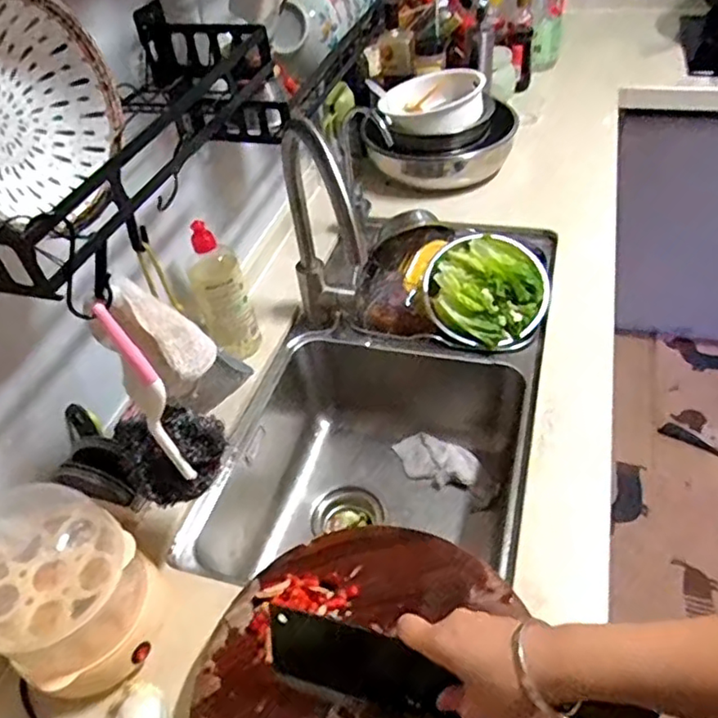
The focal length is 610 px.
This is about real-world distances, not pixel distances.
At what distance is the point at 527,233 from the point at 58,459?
2.666 feet

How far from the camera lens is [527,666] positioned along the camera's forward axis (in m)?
0.406

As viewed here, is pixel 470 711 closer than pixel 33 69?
Yes

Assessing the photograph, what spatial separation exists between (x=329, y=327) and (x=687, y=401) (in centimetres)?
126.5

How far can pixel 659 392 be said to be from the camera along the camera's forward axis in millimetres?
1767

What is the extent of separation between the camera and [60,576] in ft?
1.840

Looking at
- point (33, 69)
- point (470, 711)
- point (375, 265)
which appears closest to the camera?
point (470, 711)

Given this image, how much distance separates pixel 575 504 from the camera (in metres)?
0.718

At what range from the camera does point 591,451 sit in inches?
29.20

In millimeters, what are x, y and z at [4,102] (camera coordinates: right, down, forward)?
(-280, -202, 481)

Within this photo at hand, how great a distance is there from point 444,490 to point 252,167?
0.607 metres

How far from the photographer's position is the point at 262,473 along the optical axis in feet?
3.185

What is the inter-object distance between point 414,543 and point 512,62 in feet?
3.882

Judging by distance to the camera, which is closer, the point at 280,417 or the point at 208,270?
the point at 208,270

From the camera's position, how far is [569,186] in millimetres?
1282

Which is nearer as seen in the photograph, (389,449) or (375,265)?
(389,449)

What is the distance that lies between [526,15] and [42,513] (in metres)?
1.396

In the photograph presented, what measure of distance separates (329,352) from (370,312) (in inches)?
4.74

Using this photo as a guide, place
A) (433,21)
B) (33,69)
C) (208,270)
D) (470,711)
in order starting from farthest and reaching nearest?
(433,21) → (208,270) → (33,69) → (470,711)

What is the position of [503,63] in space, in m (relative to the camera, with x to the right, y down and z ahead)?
(0.328, -0.672, 1.387)

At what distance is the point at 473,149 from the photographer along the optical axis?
1142 mm

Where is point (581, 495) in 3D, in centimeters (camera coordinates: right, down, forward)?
(26.1, 16.1, 71.7)

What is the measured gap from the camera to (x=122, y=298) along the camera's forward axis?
1.679 feet
